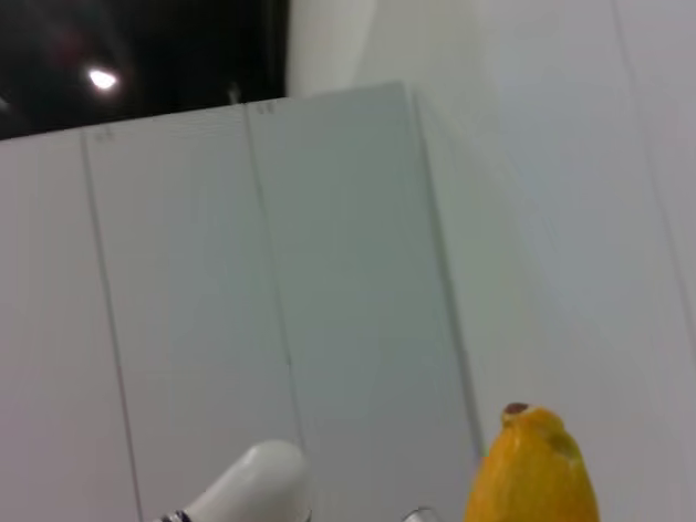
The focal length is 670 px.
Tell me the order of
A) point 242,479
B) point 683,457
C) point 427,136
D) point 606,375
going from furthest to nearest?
1. point 427,136
2. point 606,375
3. point 683,457
4. point 242,479

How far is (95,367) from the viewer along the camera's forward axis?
154.3 centimetres

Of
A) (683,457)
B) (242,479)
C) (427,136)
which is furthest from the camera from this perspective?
(427,136)

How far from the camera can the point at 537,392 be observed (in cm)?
109.9

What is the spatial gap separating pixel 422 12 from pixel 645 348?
2.897ft

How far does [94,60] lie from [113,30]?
23.3 cm

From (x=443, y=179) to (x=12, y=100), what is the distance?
4081mm

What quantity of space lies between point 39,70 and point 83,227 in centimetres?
346.9

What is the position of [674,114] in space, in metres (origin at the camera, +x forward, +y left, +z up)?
(0.631, -0.306, 0.137)

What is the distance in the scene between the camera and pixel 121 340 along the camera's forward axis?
1.547m

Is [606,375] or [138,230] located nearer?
[606,375]

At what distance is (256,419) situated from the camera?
60.36 inches

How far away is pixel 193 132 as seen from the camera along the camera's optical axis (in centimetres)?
155.1

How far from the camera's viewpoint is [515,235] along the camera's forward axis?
1076 mm

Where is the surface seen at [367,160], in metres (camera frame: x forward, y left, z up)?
(1.553, -0.046, 0.233)

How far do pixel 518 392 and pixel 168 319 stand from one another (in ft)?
2.637

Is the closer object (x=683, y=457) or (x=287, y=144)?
(x=683, y=457)

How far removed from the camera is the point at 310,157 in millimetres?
1554

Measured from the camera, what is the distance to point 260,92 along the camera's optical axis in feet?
14.903

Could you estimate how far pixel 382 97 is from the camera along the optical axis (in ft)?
5.109

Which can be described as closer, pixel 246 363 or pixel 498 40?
pixel 498 40

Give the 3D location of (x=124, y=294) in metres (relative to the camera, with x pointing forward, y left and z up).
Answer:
(1.550, 0.513, -0.078)

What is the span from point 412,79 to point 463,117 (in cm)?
34.5
